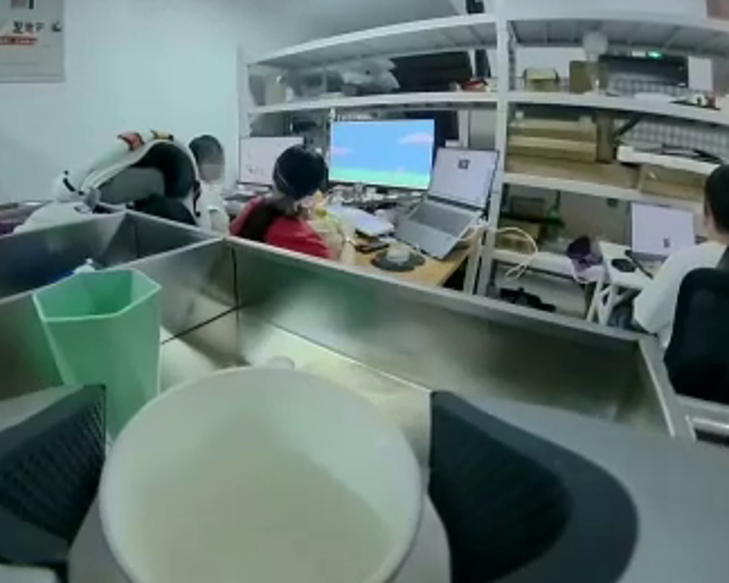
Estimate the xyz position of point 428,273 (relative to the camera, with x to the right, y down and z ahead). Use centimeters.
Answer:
(21.8, -5.8, 118.2)

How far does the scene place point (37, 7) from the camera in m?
0.776

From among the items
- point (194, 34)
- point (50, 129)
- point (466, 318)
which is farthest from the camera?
point (194, 34)

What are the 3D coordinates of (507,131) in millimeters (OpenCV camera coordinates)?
(774, -783, 1647)

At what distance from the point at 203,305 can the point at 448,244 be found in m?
1.099

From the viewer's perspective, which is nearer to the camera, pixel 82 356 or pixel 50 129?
pixel 82 356

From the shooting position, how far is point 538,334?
0.681ft

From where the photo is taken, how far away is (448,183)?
55.94 inches

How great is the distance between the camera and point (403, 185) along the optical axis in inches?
66.39

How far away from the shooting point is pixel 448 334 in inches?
9.19

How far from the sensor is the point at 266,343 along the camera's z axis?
296mm

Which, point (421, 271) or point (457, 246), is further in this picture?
point (457, 246)

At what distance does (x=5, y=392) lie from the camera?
148mm

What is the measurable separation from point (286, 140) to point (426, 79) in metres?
2.398

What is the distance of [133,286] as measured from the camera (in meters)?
0.177

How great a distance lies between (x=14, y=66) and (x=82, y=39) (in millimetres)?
412

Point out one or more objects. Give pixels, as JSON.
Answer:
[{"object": "white cup", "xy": [262, 525]}]

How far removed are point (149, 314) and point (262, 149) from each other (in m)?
2.294
